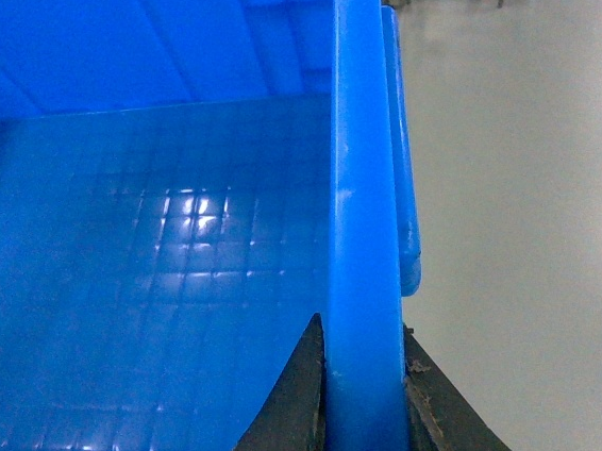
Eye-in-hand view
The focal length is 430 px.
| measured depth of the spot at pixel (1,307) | 29 cm |
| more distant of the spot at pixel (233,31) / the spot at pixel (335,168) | The spot at pixel (233,31) |
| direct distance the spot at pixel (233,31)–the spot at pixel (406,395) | 26 cm |
